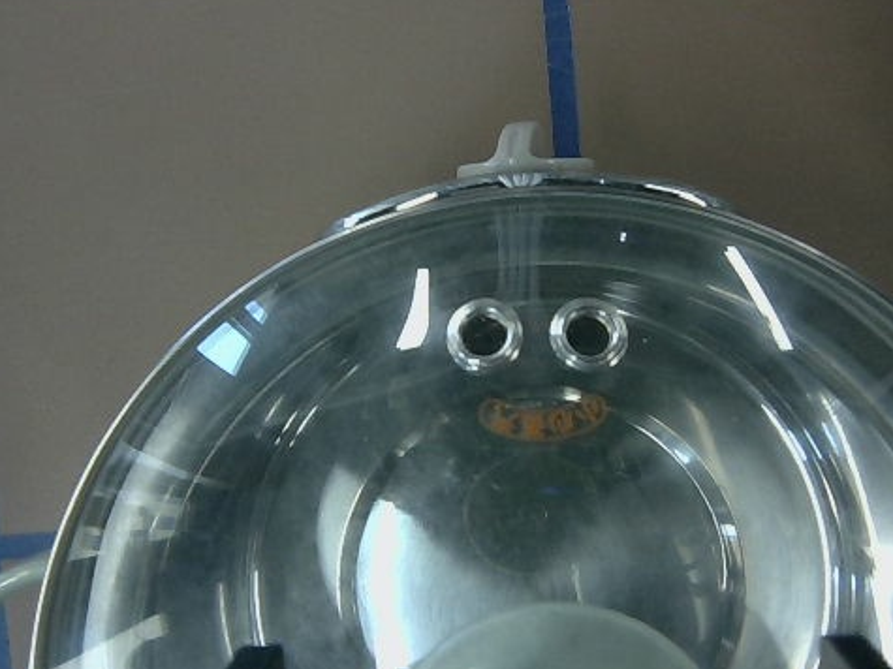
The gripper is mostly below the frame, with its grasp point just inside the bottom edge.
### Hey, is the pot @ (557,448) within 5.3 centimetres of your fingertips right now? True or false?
false

